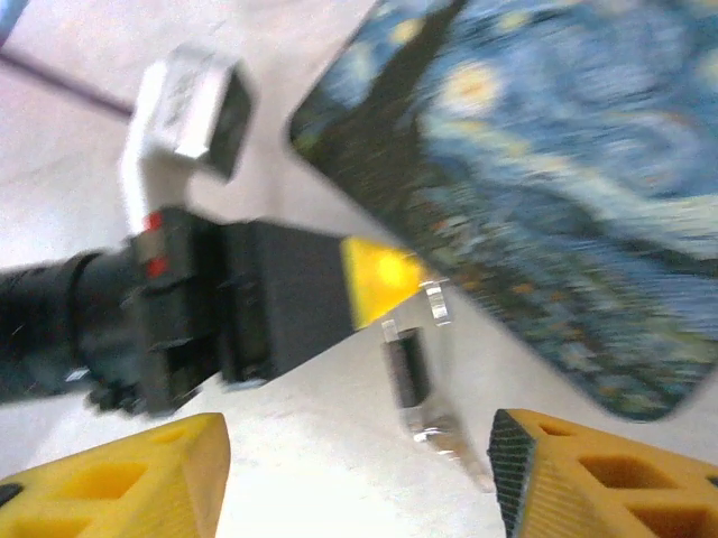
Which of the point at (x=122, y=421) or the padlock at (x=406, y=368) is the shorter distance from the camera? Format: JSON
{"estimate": "padlock at (x=406, y=368)"}
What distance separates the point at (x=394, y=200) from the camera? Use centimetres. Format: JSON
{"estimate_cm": 16.4}
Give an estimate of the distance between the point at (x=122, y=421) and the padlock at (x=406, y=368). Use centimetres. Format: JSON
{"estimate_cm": 21.3}
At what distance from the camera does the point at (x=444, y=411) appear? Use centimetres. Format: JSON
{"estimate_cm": 21.5}
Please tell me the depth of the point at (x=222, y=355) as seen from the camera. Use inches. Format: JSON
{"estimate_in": 6.4}
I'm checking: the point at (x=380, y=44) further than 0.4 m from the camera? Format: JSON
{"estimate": false}
